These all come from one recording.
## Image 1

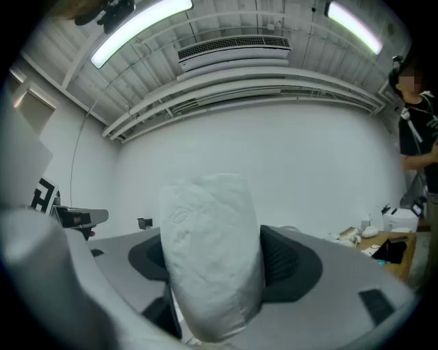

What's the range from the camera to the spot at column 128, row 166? 1.409 m
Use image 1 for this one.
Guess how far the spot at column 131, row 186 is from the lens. 1.297 m
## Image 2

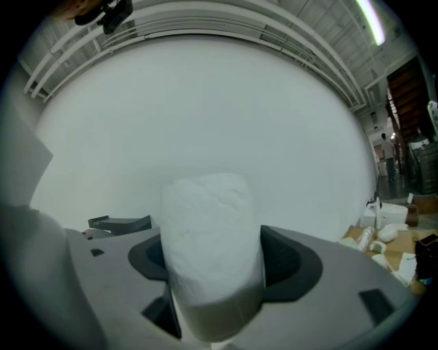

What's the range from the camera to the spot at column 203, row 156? 0.298 m
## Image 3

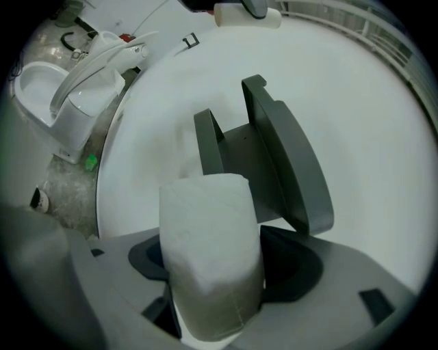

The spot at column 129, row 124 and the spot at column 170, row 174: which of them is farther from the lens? The spot at column 129, row 124
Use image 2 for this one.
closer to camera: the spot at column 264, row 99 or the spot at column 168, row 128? The spot at column 168, row 128
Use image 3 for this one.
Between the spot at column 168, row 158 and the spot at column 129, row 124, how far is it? 0.287 m
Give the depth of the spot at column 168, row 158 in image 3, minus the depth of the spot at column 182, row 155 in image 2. -0.058 m
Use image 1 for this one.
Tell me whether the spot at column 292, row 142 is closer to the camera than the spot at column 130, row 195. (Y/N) Y
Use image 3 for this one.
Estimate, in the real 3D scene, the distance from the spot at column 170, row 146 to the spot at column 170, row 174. 0.072 m
